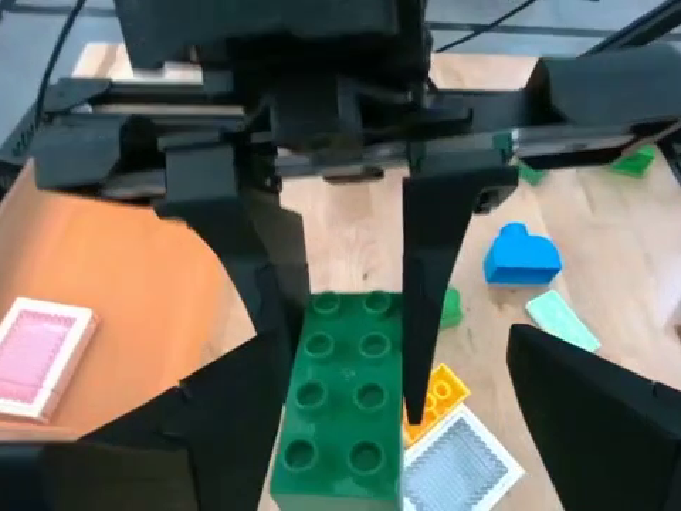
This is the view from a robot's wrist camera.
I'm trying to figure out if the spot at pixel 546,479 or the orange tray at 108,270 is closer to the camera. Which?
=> spot at pixel 546,479
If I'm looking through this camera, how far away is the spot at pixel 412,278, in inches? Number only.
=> 5.1
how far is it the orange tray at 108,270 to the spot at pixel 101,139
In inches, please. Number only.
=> 13.5
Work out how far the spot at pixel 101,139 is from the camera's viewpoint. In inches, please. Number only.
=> 5.2
